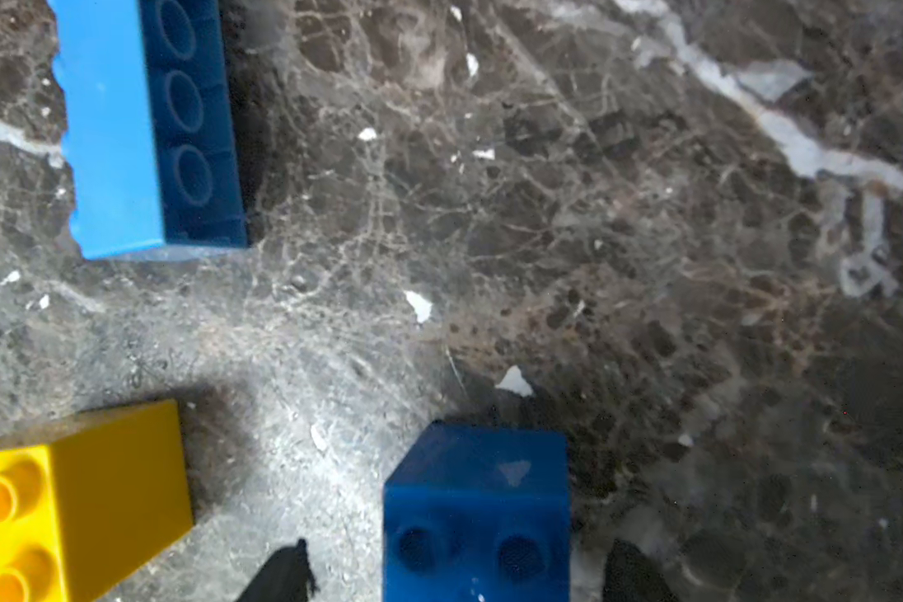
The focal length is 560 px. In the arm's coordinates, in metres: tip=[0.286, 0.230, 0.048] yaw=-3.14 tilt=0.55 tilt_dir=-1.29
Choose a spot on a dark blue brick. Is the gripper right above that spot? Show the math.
Dark blue brick: pixel (476, 562)
Where the gripper would land: (448, 572)
Gap right in the picture ≈ 0.005 m
Gap up in the picture ≈ 0.005 m
Picture right, in the arm's axes = (cos(yaw), sin(yaw)) = (cos(-3.14), sin(-3.14)) = (-1.000, -0.002)
Picture up, in the arm's axes = (-sin(yaw), cos(yaw)) = (0.002, -1.000)
Move = gap right × picture right + gap up × picture up = 0.005 × (-1.000, -0.002) + 0.005 × (0.002, -1.000) = (-0.005, -0.005) m
Goal = tip + move = (0.286, 0.230) + (-0.005, -0.005) = (0.281, 0.225) m
Length of the move = √((-0.005)² + (-0.005)²) = 0.007 m
Lined up (within 0.02 m)? 0.007 < 0.02, so yes
